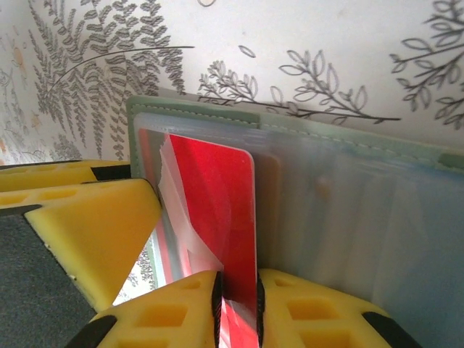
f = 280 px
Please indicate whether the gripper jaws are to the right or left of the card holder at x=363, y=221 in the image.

left

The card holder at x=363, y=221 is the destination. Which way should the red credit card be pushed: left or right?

right

